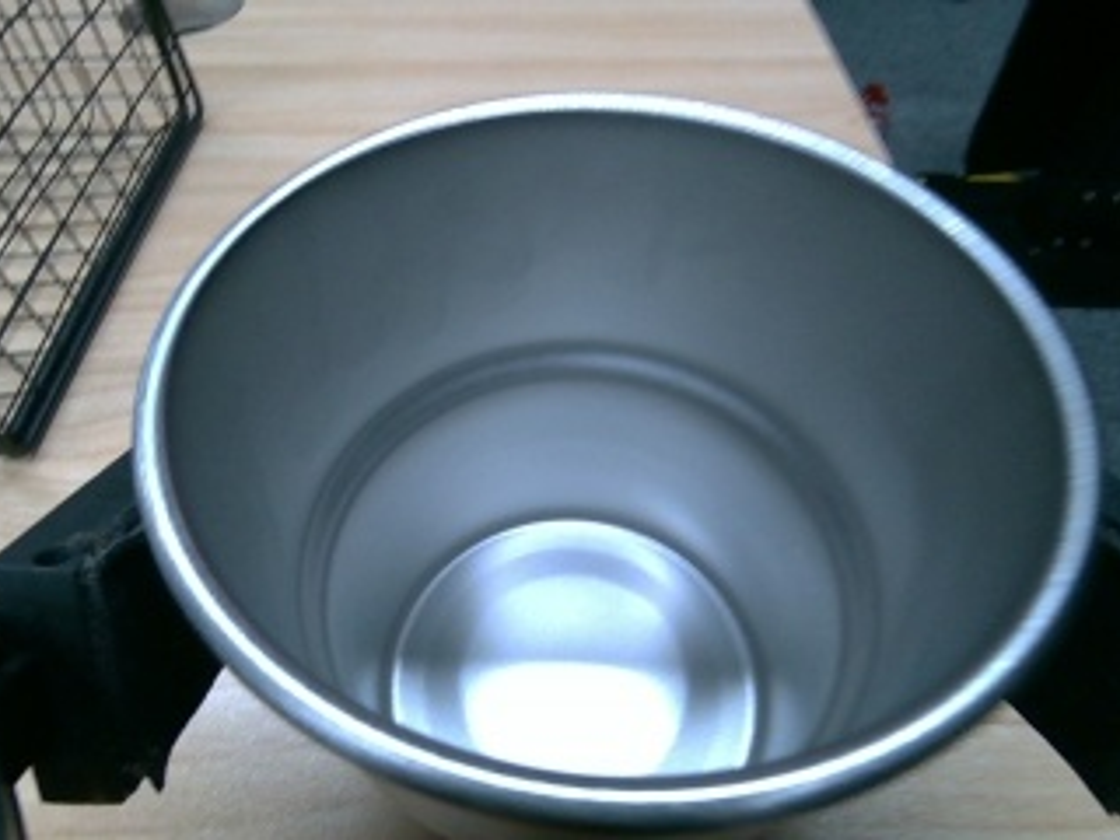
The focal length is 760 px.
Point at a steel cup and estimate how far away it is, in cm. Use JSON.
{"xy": [603, 474], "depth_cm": 11.6}
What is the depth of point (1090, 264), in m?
1.091
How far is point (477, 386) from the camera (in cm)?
10.6
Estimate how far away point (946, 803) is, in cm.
11.8
